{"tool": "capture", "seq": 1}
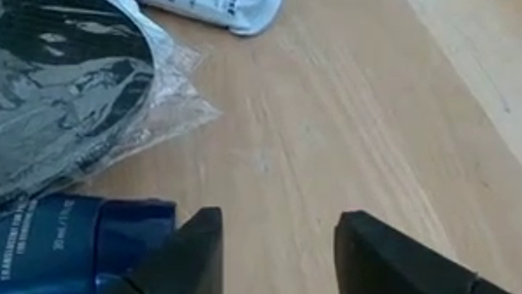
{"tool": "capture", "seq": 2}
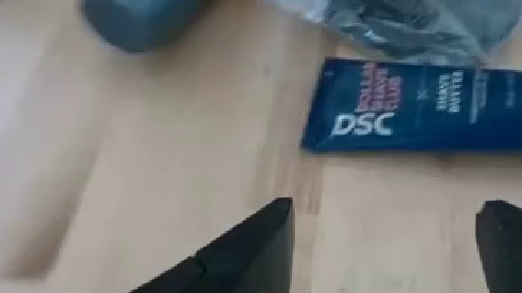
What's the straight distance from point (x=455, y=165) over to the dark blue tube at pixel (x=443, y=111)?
Straight line: 0.024 m.
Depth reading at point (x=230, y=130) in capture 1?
Maybe 0.202 m.
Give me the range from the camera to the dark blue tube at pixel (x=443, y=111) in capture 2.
I'd say 0.157 m.
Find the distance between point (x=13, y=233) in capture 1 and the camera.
Around 0.131 m.
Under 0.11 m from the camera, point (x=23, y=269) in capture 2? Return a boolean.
false
